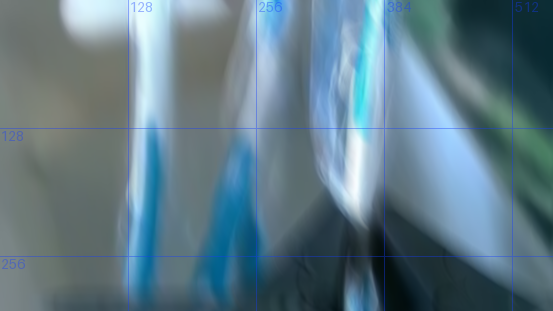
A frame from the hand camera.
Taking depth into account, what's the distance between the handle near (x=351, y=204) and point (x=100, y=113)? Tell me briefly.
About 13.9 centimeters, straight-line.
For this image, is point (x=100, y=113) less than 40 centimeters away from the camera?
yes
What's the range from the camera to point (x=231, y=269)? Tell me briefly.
I'd estimate 13.3 centimeters.
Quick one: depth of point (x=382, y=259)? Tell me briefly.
Roughly 8.2 centimeters.
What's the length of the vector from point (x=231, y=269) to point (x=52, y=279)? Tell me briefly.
They're about 7.7 centimeters apart.
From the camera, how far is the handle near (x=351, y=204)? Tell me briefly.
The depth is 9.7 centimeters.
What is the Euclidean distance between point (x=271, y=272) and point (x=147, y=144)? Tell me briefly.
The distance is about 6.4 centimeters.
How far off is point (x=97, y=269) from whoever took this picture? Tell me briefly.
16.5 centimeters.
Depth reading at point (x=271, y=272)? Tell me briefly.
The depth is 6.7 centimeters.
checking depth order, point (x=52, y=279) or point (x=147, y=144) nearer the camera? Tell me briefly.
Point (x=147, y=144) is closest.
